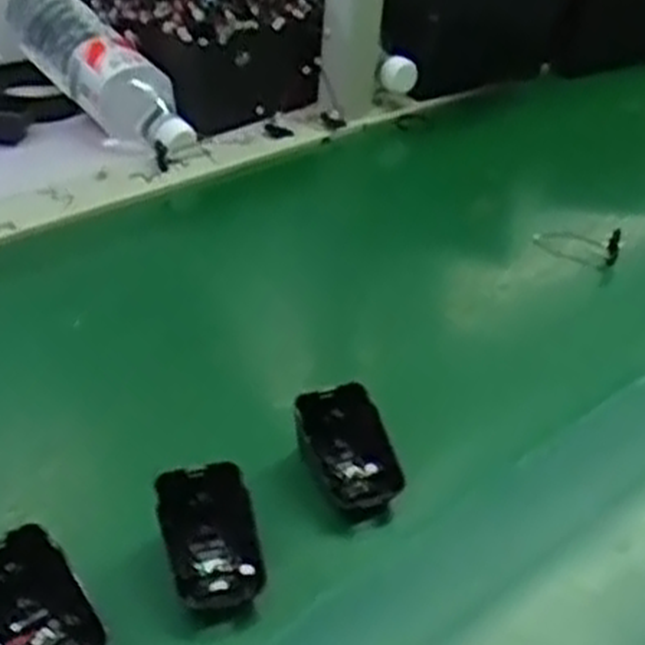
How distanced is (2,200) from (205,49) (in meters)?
0.211

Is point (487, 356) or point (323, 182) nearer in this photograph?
point (487, 356)

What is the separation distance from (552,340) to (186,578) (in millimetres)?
418

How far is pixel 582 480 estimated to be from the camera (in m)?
0.537

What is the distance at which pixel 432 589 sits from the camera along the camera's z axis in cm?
47.7

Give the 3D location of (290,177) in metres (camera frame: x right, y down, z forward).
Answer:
(-0.030, -0.134, 0.930)

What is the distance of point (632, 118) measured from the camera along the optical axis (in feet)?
3.352

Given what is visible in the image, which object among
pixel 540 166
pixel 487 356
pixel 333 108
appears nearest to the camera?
pixel 487 356

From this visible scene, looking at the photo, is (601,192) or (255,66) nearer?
(255,66)

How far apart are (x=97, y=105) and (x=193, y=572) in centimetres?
51.6

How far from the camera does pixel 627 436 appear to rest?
1.869 ft

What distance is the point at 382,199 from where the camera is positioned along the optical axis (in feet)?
3.202

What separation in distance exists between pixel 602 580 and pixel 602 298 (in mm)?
306

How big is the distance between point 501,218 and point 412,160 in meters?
0.107

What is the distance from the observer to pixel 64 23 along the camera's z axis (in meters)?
0.876

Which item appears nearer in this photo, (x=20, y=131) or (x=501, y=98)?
(x=20, y=131)

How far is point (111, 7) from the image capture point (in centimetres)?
89.6

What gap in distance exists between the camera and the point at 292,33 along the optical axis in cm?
88.9

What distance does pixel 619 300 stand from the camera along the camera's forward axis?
74.0 cm

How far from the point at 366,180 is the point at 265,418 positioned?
0.284 metres

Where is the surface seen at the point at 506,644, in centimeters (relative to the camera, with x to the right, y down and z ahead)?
(8.6, 15.0, 45.1)

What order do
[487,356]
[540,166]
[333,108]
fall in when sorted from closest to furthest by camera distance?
[487,356]
[333,108]
[540,166]

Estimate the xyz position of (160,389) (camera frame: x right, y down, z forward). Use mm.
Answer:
(-169, 70, 1032)
